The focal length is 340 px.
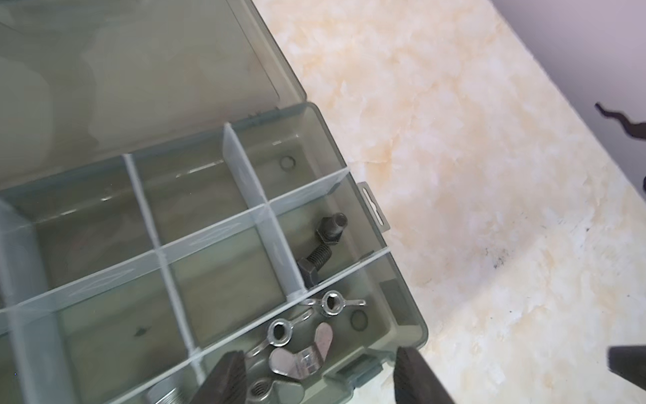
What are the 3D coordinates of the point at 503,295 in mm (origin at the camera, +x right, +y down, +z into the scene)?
(176, 84, 337)

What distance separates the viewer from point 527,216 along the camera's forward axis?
37.9 cm

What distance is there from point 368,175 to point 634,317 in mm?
332

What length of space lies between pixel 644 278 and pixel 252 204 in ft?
1.514

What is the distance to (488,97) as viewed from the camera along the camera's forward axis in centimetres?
42.3

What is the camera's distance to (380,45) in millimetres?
395

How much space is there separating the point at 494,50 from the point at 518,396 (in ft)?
1.286

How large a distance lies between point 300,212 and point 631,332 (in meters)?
0.378

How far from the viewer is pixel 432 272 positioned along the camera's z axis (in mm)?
321

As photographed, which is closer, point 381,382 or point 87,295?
point 87,295

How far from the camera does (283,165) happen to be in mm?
303

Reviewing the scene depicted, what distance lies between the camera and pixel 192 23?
320mm

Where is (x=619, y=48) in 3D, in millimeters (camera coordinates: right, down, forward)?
(407, -198, 456)

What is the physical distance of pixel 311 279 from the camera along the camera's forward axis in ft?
0.849

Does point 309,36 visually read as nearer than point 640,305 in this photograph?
Yes

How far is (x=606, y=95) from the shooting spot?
1.613 feet

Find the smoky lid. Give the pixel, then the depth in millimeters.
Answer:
(40, 65), 265 millimeters

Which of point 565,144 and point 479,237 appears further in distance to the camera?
point 565,144
